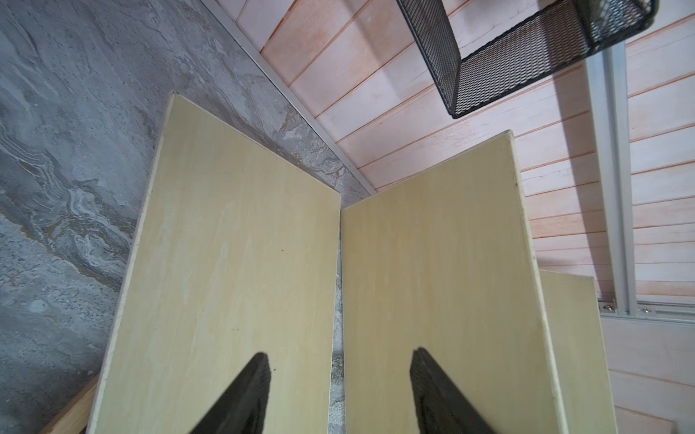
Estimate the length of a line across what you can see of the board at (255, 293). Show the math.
Real span ≈ 27.0 cm
Edges: (128, 263), (333, 312)
Span in pixels = sqrt((333 - 128)^2 + (312 - 263)^2) = 211 px
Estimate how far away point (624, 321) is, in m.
0.589
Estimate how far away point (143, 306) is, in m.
0.206
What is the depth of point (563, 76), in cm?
30.9
